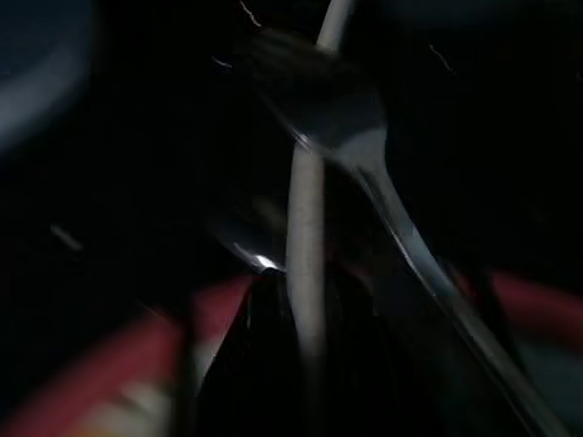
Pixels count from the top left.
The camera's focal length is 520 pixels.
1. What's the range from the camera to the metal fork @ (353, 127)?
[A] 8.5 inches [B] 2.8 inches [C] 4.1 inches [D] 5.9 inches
C
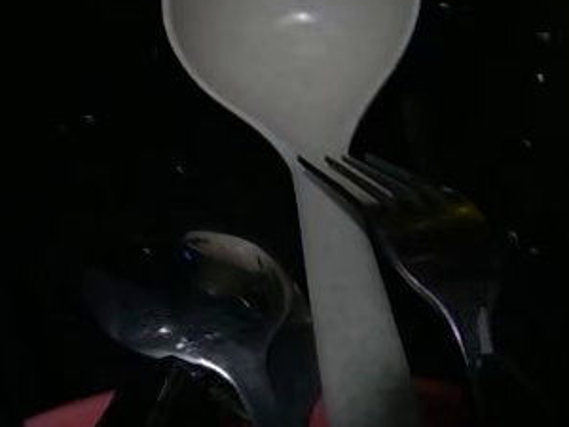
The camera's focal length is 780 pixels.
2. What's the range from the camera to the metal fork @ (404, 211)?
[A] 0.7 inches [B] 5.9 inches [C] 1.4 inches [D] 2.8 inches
B
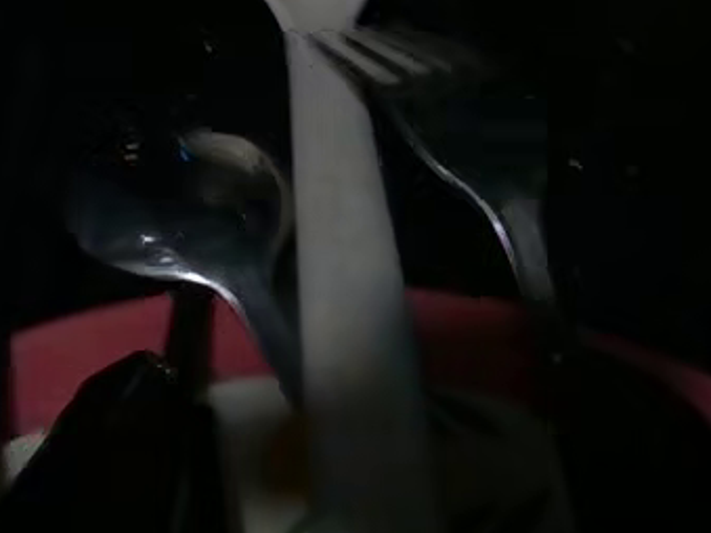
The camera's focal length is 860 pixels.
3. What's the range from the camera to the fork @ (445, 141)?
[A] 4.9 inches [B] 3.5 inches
A
